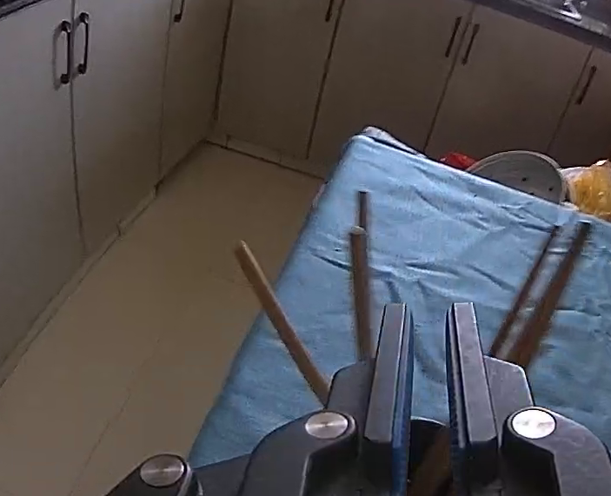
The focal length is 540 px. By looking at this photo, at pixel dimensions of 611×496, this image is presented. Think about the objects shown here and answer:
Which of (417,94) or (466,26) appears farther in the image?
(417,94)

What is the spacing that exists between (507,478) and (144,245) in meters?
1.45

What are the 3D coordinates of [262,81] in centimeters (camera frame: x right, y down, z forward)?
(-15.0, -52.9, 166.6)

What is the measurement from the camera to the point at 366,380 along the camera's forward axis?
3.81 inches

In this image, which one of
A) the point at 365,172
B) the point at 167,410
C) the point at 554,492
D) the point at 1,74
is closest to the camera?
the point at 554,492

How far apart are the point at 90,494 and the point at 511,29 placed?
1.53 meters

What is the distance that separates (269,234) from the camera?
1.55 metres

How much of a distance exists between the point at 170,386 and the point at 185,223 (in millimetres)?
542

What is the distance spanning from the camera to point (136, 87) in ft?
4.00

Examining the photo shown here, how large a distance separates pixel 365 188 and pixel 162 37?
36.13 inches

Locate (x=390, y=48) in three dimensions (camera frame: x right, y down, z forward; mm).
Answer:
(235, -580, 1463)

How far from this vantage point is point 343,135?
1.69 metres

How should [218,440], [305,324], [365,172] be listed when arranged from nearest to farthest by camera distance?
1. [218,440]
2. [305,324]
3. [365,172]

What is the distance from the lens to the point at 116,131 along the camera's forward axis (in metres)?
1.22

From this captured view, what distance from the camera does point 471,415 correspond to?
0.08 metres

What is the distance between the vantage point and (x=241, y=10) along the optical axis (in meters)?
1.54

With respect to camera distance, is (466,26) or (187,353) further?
(466,26)

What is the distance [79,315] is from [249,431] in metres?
1.03

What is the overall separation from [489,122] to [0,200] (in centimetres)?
131.6

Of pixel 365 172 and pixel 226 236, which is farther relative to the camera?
pixel 226 236

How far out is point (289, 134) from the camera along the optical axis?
5.757 ft

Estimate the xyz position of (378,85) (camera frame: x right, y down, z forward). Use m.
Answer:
(0.212, -0.488, 1.547)

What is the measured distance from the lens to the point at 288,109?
1.70 metres
